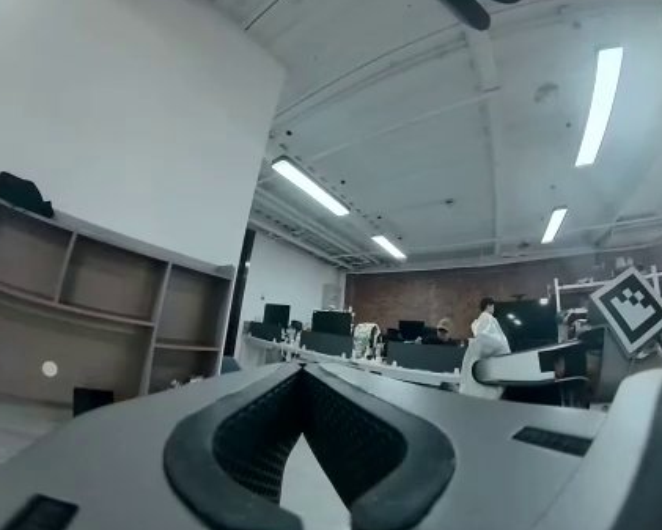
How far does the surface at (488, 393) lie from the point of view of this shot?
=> about 20 cm
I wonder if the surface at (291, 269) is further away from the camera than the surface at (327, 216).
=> yes
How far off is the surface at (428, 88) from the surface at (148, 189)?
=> about 199 cm
